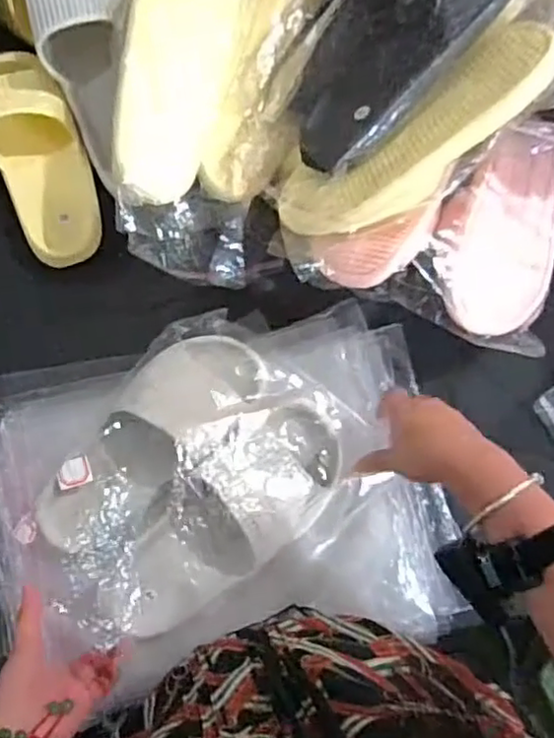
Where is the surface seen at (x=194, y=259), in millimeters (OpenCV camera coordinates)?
(-89, -109, 679)

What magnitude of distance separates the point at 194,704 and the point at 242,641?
6.1 centimetres

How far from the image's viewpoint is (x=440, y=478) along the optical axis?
51.1 cm

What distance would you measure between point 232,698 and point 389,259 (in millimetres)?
428

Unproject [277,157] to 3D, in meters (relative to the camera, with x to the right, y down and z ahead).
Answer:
(-0.005, -0.206, 0.690)

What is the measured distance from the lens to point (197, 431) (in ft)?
1.863

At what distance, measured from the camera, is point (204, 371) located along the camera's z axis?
61.6 cm

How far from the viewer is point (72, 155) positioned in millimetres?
706

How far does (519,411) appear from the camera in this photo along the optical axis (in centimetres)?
70.6

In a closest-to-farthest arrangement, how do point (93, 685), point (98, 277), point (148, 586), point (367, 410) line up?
point (93, 685)
point (148, 586)
point (367, 410)
point (98, 277)

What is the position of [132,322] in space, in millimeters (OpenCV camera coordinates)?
(-176, -52, 763)

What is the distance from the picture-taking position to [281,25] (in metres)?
0.714

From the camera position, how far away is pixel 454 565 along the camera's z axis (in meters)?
0.505

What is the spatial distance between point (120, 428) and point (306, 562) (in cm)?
21.9

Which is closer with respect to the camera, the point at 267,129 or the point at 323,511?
the point at 323,511

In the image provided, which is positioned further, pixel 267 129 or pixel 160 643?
pixel 267 129

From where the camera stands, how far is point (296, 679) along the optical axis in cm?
34.1

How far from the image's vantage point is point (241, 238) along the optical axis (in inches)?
26.89

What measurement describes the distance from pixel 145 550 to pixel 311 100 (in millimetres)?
437

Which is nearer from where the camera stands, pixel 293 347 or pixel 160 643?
pixel 160 643

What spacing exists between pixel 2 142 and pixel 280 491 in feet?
1.529

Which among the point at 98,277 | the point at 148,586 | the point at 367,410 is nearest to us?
the point at 148,586

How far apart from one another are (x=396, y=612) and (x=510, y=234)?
0.380 m
